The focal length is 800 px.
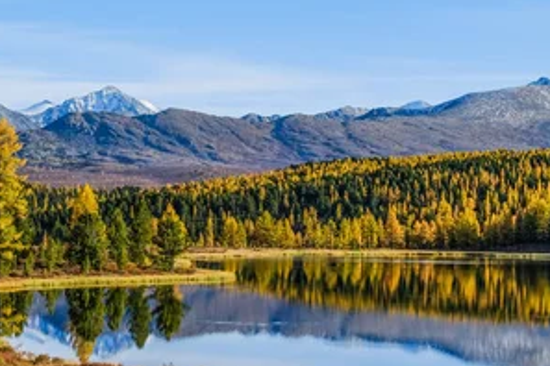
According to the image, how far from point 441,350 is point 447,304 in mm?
21912

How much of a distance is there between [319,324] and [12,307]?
21.9m

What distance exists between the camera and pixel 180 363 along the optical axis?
39.5 meters

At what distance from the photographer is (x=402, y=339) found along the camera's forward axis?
5202 centimetres

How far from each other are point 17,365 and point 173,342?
66.4ft

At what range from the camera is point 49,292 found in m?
68.5

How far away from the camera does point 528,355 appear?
45.6 meters

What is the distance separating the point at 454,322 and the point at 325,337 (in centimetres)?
1262

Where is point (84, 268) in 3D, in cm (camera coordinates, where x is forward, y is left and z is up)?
(7895, 1885, -850)

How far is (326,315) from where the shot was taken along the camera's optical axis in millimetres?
62501

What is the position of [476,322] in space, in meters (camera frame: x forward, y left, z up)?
(58.15, -14.54, -10.06)

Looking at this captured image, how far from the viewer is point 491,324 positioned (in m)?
56.3

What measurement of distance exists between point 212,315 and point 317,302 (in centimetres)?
1362

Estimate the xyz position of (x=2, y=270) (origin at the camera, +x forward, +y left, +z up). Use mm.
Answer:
(69973, 23877, -7706)

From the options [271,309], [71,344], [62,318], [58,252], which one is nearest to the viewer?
[71,344]

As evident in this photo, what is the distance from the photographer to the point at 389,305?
6781 cm

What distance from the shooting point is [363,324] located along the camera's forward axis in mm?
57749

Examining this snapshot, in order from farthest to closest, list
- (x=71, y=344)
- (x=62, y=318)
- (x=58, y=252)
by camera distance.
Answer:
(x=58, y=252), (x=62, y=318), (x=71, y=344)

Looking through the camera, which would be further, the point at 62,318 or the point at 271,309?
the point at 271,309

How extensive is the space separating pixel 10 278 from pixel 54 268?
903 cm

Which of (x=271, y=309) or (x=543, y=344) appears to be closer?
(x=543, y=344)

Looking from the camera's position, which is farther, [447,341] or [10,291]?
[10,291]

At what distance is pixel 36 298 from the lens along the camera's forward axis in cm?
6571
